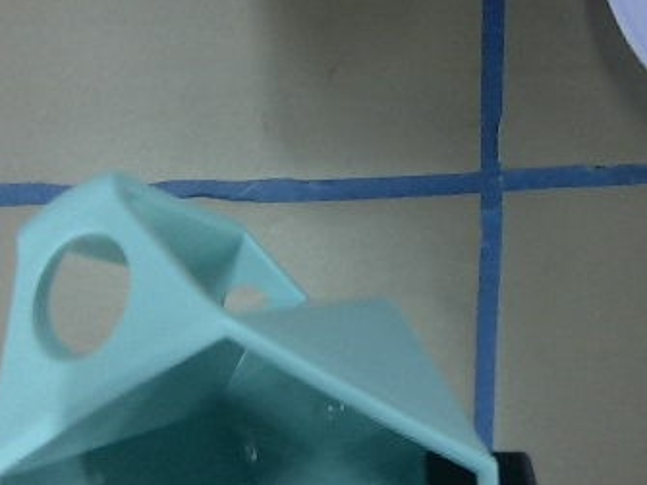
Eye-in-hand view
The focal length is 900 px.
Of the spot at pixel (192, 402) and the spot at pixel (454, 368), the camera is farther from the spot at pixel (454, 368).
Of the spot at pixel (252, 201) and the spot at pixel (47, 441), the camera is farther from the spot at pixel (252, 201).
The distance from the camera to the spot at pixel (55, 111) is 387 mm.
